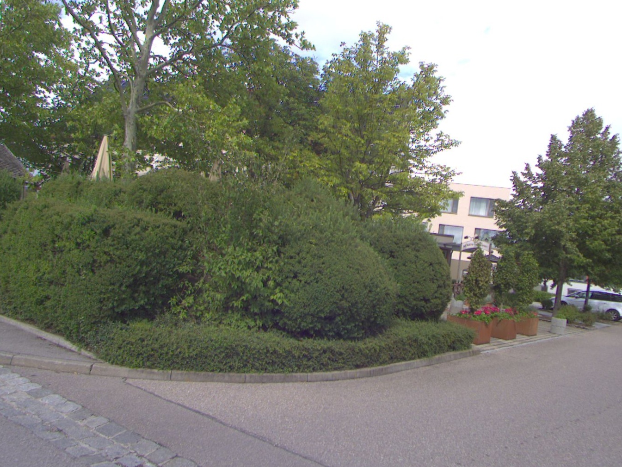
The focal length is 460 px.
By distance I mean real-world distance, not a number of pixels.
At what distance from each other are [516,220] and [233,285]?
59.6 ft

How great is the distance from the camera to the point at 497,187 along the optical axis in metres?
44.1

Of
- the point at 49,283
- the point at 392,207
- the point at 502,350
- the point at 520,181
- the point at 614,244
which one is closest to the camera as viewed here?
the point at 49,283

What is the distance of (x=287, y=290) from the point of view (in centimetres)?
545

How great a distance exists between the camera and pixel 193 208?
5.44 m

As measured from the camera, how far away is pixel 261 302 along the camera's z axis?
18.0 ft

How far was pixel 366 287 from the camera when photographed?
5.79 metres

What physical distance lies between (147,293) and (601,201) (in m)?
18.6

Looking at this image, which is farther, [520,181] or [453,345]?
[520,181]

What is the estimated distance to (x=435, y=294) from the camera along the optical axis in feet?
25.9

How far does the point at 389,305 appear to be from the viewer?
6291 mm

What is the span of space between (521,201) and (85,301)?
19.5 m

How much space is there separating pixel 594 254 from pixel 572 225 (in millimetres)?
2822

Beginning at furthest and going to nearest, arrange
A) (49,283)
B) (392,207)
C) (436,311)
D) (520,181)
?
(520,181)
(392,207)
(436,311)
(49,283)

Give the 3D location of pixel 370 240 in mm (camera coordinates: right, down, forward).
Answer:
(962, 106, 7266)

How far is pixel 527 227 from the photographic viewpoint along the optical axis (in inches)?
765

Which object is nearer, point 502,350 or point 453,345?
point 453,345

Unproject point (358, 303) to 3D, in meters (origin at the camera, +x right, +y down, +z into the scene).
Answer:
(0.61, 0.86, 5.74)

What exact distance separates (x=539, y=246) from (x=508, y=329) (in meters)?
12.8

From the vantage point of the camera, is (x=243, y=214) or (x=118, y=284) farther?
(x=243, y=214)

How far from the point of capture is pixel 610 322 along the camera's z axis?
22.3 metres

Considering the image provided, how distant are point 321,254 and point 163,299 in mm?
1948

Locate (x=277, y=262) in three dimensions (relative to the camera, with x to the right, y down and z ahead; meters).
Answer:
(-0.40, 0.34, 5.54)
